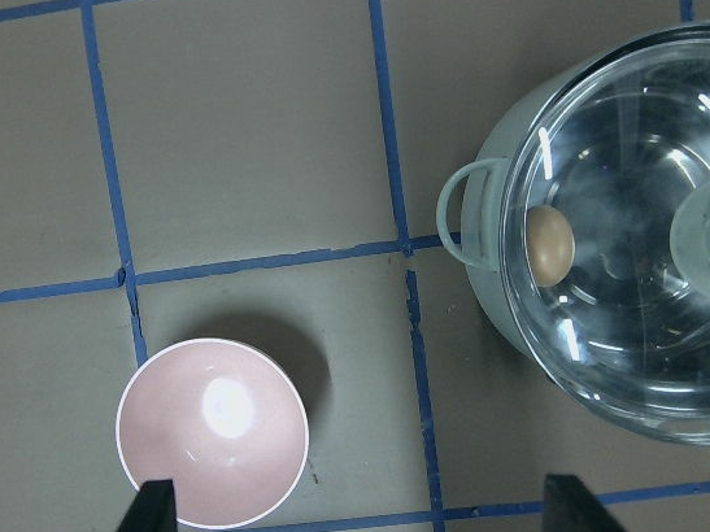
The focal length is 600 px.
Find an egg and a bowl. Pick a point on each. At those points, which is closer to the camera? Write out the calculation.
Egg: at (552, 245), depth ≈ 42.1 cm
Bowl: at (210, 421), depth ≈ 52.3 cm
Comparison: 42.1 < 52.3
Closer to the camera: egg
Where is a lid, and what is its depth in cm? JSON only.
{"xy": [612, 206], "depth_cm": 46.0}
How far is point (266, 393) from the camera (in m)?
0.512
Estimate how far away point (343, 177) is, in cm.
50.5
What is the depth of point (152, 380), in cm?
47.8
